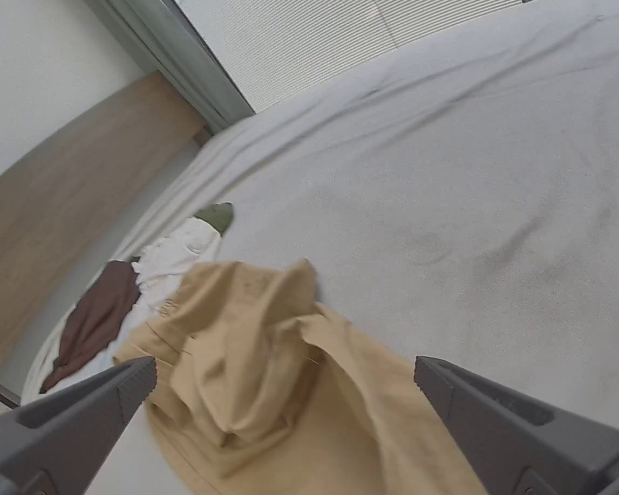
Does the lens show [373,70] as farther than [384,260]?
Yes

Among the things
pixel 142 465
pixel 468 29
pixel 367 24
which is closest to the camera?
pixel 142 465

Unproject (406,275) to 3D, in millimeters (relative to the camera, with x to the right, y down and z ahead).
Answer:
(90, 27, 255)

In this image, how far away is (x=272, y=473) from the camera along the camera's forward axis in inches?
7.48

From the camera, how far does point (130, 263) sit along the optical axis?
59.9 cm

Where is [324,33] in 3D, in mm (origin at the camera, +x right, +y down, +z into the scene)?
(78, -888, 973)

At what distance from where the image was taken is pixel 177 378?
0.231 m

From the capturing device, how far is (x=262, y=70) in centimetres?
114.9

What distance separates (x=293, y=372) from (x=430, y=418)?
0.318ft

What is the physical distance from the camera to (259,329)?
0.194 m

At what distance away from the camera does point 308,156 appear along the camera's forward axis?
21.47 inches

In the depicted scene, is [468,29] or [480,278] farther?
[468,29]

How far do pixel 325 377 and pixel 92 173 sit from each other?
1.092 metres

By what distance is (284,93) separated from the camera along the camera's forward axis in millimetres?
1210

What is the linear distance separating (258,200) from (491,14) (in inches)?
38.17

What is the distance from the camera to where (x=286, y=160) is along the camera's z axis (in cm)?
58.9

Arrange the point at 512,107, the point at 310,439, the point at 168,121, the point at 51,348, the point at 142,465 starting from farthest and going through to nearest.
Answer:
the point at 168,121 > the point at 51,348 > the point at 512,107 > the point at 142,465 > the point at 310,439

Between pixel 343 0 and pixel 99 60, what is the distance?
44.92 inches

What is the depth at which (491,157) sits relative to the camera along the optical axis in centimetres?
28.7

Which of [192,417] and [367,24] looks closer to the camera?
[192,417]

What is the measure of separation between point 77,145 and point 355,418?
47.07 inches

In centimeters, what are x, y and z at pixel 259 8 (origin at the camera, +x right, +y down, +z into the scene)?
(-19.7, -102.2, 93.5)

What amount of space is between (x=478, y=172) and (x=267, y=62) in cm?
119.4
